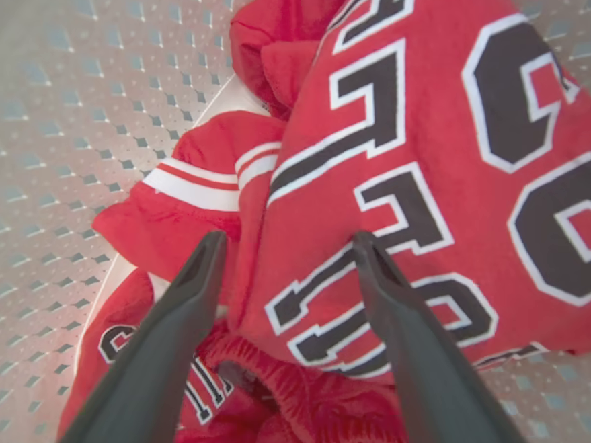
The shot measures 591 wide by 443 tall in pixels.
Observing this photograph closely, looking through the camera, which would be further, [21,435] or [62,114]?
[21,435]

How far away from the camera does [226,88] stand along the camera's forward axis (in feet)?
0.631

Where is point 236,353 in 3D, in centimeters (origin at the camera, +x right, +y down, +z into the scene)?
(-2.3, 5.2, 13.1)

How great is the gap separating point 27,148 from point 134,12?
6.3 cm

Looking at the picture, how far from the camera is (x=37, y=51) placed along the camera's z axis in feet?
0.322

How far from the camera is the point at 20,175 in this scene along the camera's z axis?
0.117m

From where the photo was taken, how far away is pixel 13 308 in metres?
0.140

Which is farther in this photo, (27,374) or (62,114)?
(27,374)

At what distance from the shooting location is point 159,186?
167 mm

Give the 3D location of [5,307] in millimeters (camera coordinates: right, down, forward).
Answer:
(-122, 36, 136)

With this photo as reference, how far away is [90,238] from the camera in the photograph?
16.8 centimetres

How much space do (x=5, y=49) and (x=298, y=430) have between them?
0.159 meters

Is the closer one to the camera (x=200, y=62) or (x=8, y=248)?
(x=8, y=248)

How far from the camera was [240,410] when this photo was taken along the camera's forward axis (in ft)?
0.466

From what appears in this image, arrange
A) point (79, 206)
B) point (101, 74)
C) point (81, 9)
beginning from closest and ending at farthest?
point (81, 9) → point (101, 74) → point (79, 206)

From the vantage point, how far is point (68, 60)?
0.357 ft

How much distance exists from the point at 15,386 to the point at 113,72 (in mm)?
147

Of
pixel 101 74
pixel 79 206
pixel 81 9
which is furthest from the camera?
pixel 79 206

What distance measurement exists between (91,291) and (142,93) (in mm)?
112

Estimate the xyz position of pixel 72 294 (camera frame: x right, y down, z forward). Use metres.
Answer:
(-0.117, 0.038, 0.172)

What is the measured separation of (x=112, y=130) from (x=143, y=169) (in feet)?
0.114

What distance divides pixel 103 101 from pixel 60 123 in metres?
0.019

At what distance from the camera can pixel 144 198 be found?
16.8 centimetres
